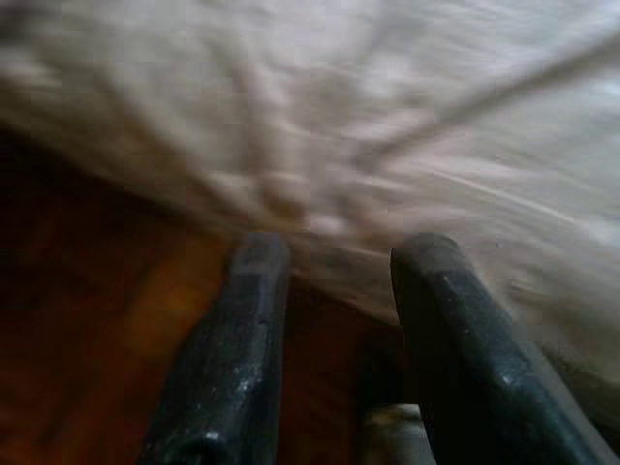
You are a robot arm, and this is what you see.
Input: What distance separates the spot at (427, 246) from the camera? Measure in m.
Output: 0.086 m
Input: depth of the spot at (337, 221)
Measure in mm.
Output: 314 mm
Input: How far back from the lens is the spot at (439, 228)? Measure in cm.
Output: 29.6 cm
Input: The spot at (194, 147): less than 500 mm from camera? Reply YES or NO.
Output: YES
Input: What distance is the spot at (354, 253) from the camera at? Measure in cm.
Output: 33.0 cm
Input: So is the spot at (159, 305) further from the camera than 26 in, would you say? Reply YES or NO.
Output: YES
